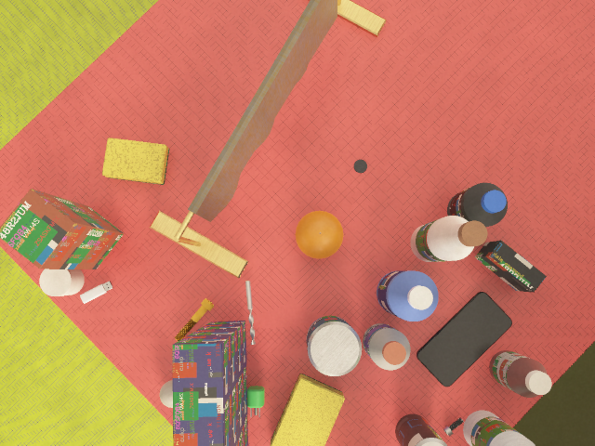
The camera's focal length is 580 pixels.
> please estimate depth for the cylinder near 61,282
[cm]
84.7 cm
> Guess how far the box near 510,267 is from the lens. [cm]
83.2 cm
> Report the depth value at the plug near 96,292. [cm]
88.9 cm
> What's the z-distance of the phone near 464,338 from the camera, in cm?
88.4 cm
> Would you say the spot at 291,403 lies more than 50 cm from where the camera is?
yes
